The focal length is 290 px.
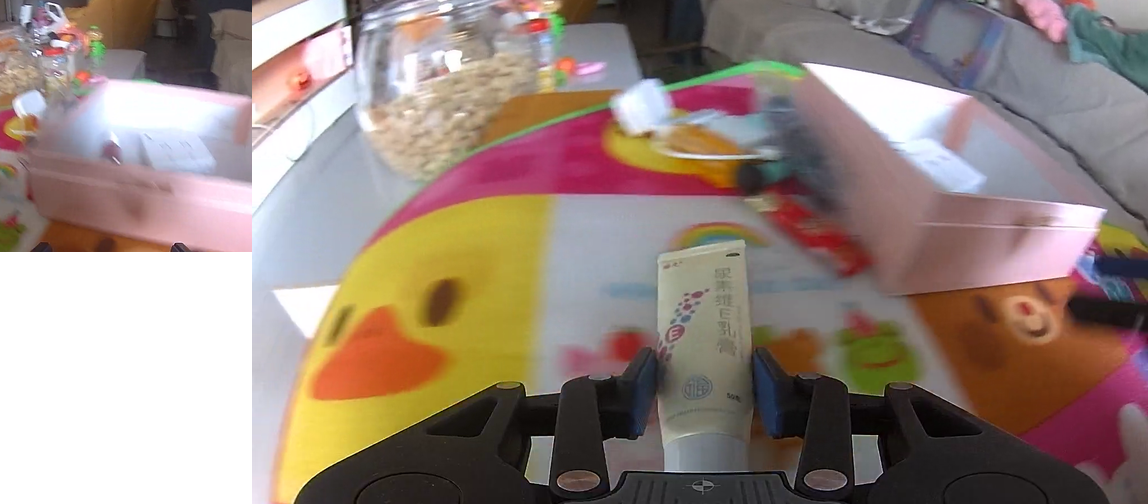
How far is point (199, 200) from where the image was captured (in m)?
0.195

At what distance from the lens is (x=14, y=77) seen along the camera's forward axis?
2.248 feet

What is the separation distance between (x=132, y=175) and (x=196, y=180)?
0.046m

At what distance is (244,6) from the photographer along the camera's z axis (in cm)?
194.2

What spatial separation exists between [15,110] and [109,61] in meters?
0.890

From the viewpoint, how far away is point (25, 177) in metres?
0.305

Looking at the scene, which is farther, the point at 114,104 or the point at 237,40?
the point at 237,40

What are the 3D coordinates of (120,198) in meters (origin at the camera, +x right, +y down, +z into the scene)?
(-0.004, 0.054, 0.213)

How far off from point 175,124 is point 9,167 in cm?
21.9

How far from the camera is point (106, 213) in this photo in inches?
8.80

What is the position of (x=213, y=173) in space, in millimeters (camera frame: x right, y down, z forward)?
(97, 50, 306)

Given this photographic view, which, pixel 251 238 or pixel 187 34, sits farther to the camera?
pixel 187 34

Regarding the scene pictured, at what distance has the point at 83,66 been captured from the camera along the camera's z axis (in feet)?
3.654

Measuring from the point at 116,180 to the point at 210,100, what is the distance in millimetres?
203

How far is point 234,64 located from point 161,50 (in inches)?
85.87

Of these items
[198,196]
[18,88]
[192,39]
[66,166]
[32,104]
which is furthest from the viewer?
[192,39]

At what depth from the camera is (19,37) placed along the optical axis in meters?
0.685

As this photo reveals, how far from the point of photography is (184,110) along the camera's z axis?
0.374 m

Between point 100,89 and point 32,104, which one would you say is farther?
point 32,104

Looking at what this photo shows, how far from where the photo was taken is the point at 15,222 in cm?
24.3

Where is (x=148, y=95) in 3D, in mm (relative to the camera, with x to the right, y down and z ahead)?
(30, -40, 377)

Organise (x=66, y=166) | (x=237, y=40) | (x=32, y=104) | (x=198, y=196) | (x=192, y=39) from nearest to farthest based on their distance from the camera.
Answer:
1. (x=198, y=196)
2. (x=66, y=166)
3. (x=32, y=104)
4. (x=237, y=40)
5. (x=192, y=39)

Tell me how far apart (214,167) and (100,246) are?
0.477 feet
